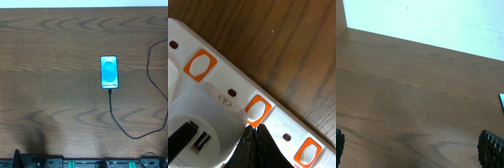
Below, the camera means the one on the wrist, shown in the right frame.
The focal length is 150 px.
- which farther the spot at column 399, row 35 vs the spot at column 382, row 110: The spot at column 399, row 35.
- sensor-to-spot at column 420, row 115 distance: 0.480 m.
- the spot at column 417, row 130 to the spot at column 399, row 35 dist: 0.568 m.
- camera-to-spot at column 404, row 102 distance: 0.507 m.
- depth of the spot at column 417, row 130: 0.438 m.
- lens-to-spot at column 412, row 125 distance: 0.450 m.
